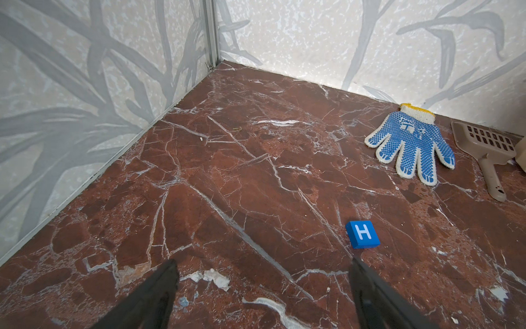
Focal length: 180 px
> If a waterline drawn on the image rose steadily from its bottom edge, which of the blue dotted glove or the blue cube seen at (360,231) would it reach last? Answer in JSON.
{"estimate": "the blue dotted glove"}
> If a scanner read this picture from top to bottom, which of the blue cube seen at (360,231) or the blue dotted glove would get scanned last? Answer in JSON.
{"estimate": "the blue cube"}
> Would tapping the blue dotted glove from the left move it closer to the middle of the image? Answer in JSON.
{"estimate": "no"}
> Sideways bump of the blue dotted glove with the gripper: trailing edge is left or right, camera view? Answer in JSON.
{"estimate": "left"}
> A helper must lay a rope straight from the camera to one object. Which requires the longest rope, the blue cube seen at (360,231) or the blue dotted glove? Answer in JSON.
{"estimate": "the blue dotted glove"}
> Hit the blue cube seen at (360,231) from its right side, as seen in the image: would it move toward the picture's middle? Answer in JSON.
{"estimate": "yes"}
